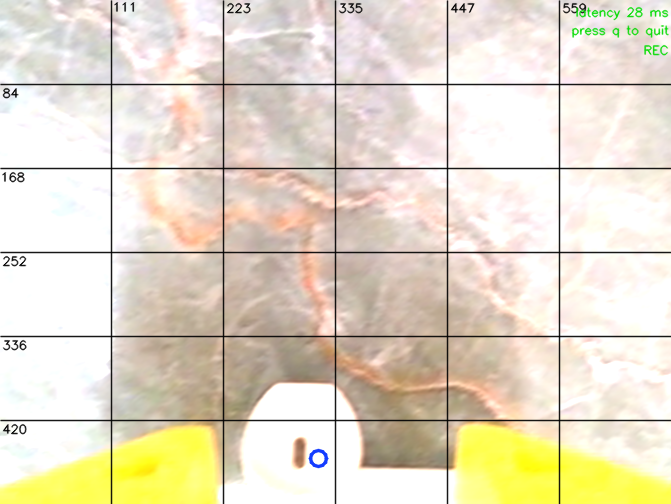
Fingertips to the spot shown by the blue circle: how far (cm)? approximately 0.6 cm
